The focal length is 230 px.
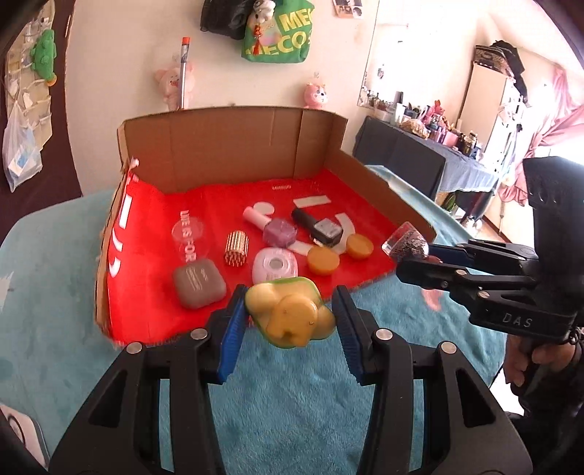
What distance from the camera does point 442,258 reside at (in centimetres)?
15.0

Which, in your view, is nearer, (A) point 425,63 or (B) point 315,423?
(B) point 315,423

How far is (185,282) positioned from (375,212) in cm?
28.0

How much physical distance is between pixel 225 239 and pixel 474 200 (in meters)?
2.104

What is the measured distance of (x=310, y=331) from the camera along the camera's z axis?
0.314 ft

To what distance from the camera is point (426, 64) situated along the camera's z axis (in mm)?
1131

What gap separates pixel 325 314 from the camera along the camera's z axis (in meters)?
0.105

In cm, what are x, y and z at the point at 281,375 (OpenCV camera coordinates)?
(-0.7, 12.0, 16.3)

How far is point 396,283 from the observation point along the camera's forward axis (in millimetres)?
261

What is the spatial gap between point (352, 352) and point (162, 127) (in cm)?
33.4

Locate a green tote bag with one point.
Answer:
[281,37]

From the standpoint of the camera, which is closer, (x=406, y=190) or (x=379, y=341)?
(x=379, y=341)

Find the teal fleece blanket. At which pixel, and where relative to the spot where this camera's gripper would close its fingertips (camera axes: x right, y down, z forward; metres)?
[292, 384], offset (0.002, 0.091, 0.027)

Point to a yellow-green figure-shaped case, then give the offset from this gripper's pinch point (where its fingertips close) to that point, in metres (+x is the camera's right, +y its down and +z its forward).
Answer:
[290, 314], offset (0.001, 0.002, -0.034)

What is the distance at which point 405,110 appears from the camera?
1.246m

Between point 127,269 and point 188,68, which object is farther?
point 188,68

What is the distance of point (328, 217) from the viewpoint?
0.345 metres

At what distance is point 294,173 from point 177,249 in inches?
9.89

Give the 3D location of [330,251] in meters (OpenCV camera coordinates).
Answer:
(0.048, 0.021, 0.261)

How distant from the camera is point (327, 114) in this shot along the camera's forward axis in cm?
35.3
